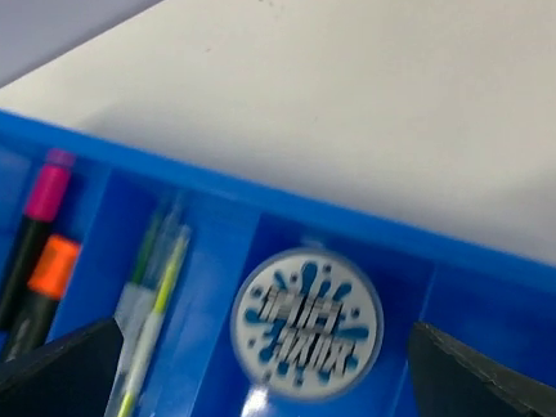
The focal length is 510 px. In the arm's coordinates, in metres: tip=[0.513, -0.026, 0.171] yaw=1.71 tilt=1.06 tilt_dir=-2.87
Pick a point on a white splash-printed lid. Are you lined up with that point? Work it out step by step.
White splash-printed lid: pixel (305, 322)
Where the gripper would land if lowered vertically: (301, 339)
Gap right in the picture: about 0.002 m
Gap up in the picture: about 0.007 m
Picture right, in the arm's axes = (cos(yaw), sin(yaw)) = (cos(1.71), sin(1.71)) = (-0.139, 0.990)
Picture up, in the arm's axes = (-sin(yaw), cos(yaw)) = (-0.990, -0.139)
Move = gap right * picture right + gap up * picture up = 0.002 * (-0.139, 0.990) + 0.007 * (-0.990, -0.139) = (-0.007, 0.001) m
Target = tip + move = (0.513, -0.026) + (-0.007, 0.001) = (0.506, -0.025) m
Distance to move = sqrt((-0.007)^2 + 0.001^2) = 0.007 m
Lined up (within 0.02 m)? 0.007 < 0.02, so yes
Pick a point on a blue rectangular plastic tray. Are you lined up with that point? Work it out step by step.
Blue rectangular plastic tray: pixel (488, 312)
Where the gripper would land if lowered vertically: (301, 339)
Gap right in the picture: about 0.083 m
Gap up in the picture: about 0.015 m
Picture right, in the arm's axes = (cos(yaw), sin(yaw)) = (cos(1.71), sin(1.71)) = (-0.139, 0.990)
Picture up, in the arm's axes = (-sin(yaw), cos(yaw)) = (-0.990, -0.139)
Move = gap right * picture right + gap up * picture up = 0.083 * (-0.139, 0.990) + 0.015 * (-0.990, -0.139) = (-0.026, 0.080) m
Target = tip + move = (0.513, -0.026) + (-0.026, 0.080) = (0.487, 0.054) m
Distance to move = sqrt((-0.026)^2 + 0.080^2) = 0.084 m
Lined up (within 0.02 m)? 0.084 >= 0.02, so no
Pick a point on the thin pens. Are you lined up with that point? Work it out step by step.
Thin pens: pixel (146, 331)
Where the gripper would land if lowered vertically: (301, 339)
Gap right in the picture: about -0.101 m
Gap up in the picture: about 0.006 m
Picture right, in the arm's axes = (cos(yaw), sin(yaw)) = (cos(1.71), sin(1.71)) = (-0.139, 0.990)
Picture up, in the arm's axes = (-sin(yaw), cos(yaw)) = (-0.990, -0.139)
Move = gap right * picture right + gap up * picture up = -0.101 * (-0.139, 0.990) + 0.006 * (-0.990, -0.139) = (0.008, -0.101) m
Target = tip + move = (0.513, -0.026) + (0.008, -0.101) = (0.521, -0.127) m
Distance to move = sqrt(0.008^2 + (-0.101)^2) = 0.101 m
Lined up (within 0.02 m)? 0.101 >= 0.02, so no
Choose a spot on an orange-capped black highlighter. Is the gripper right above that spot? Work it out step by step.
Orange-capped black highlighter: pixel (49, 264)
Where the gripper would land if lowered vertically: (301, 339)
Gap right in the picture: about -0.161 m
Gap up in the picture: about 0.045 m
Picture right, in the arm's axes = (cos(yaw), sin(yaw)) = (cos(1.71), sin(1.71)) = (-0.139, 0.990)
Picture up, in the arm's axes = (-sin(yaw), cos(yaw)) = (-0.990, -0.139)
Move = gap right * picture right + gap up * picture up = -0.161 * (-0.139, 0.990) + 0.045 * (-0.990, -0.139) = (-0.022, -0.166) m
Target = tip + move = (0.513, -0.026) + (-0.022, -0.166) = (0.491, -0.192) m
Distance to move = sqrt((-0.022)^2 + (-0.166)^2) = 0.167 m
Lined up (within 0.02 m)? 0.167 >= 0.02, so no
